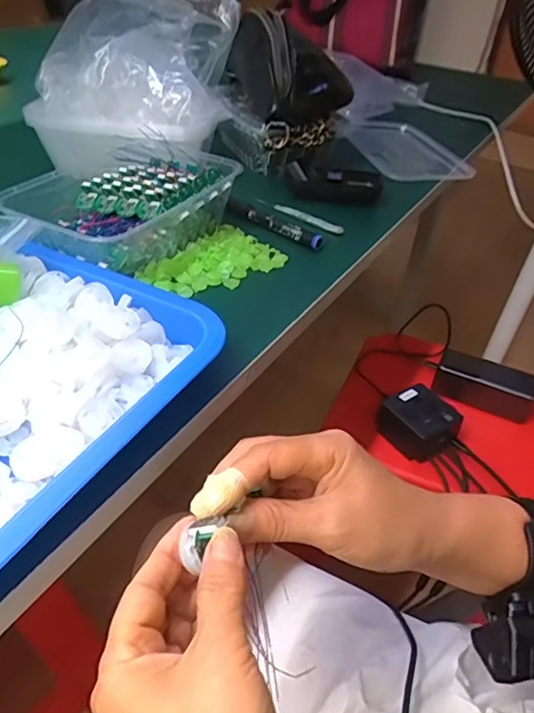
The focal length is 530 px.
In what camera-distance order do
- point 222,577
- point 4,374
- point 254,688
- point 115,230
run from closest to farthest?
point 254,688, point 222,577, point 4,374, point 115,230

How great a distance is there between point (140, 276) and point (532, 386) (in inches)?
21.57

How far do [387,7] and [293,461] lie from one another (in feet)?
2.779

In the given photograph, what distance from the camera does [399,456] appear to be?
0.659m

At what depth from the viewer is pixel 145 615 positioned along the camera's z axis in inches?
9.08

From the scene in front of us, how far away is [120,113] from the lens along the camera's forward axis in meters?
0.577

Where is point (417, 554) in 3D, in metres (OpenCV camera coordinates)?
(0.081, 0.105, 0.284)

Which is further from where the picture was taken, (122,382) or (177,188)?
(177,188)

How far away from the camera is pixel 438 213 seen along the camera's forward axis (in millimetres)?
1538

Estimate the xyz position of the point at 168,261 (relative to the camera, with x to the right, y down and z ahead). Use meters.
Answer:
(-0.087, -0.083, 0.466)

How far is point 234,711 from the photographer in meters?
0.186

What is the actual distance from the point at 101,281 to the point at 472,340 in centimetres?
189.0

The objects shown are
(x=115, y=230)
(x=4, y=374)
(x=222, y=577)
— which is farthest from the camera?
(x=115, y=230)

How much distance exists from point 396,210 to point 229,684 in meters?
0.564

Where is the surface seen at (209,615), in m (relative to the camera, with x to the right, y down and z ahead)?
(-0.023, 0.106, 0.217)

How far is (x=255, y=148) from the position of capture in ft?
2.114

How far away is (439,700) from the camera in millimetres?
379

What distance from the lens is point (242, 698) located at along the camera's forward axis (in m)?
0.190

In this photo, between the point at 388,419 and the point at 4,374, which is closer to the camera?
the point at 4,374

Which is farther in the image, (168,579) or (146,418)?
(146,418)

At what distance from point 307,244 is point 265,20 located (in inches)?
10.35

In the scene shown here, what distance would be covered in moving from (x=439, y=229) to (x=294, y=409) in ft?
2.496

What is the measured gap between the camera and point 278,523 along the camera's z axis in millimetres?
276
